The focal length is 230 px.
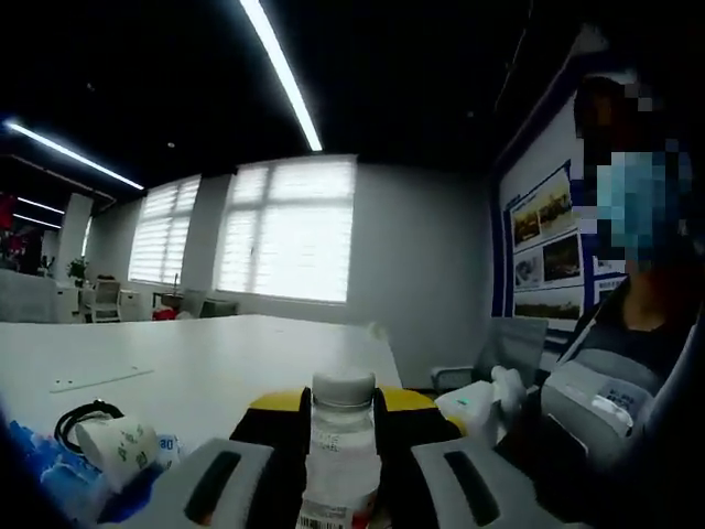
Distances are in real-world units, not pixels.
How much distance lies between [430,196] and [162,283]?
3980mm

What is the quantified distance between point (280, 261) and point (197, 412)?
2401mm

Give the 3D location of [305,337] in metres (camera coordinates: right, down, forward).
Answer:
(-0.211, 0.289, 1.132)

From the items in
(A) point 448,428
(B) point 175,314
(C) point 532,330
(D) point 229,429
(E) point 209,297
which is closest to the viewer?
(A) point 448,428

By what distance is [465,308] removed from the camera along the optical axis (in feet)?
7.319

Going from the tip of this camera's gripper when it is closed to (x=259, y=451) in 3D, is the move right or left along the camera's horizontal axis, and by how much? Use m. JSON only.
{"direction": "left", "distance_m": 0.025}

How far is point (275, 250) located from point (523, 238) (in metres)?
2.602

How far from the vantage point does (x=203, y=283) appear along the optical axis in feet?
8.774

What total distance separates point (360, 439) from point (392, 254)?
7.860ft

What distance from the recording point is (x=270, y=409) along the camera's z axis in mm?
84

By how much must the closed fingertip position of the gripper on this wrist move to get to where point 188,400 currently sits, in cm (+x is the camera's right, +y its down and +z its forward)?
(-28.5, 16.8, 18.4)

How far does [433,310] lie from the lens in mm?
2286

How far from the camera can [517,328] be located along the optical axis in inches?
41.46

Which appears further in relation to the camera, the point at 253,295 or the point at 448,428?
the point at 253,295

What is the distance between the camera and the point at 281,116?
6.807 feet

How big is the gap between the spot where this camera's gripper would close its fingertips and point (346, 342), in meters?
1.015

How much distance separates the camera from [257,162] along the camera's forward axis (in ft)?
9.303

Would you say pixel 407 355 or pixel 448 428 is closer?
pixel 448 428

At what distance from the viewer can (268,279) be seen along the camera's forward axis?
257.7 cm

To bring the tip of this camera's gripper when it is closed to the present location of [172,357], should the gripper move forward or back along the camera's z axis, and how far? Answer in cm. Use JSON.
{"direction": "forward", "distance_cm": 37.3}

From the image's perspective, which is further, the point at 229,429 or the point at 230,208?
the point at 230,208

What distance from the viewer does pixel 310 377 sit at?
0.561 m

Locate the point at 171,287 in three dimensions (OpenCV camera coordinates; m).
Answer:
(-2.627, 0.106, 2.753)

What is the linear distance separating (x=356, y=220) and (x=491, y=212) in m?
1.582

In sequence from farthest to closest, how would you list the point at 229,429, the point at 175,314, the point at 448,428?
the point at 175,314 → the point at 229,429 → the point at 448,428

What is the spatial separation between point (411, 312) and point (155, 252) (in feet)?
13.047

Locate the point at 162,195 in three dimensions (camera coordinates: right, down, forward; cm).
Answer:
(-339.5, -154.4, 306.6)
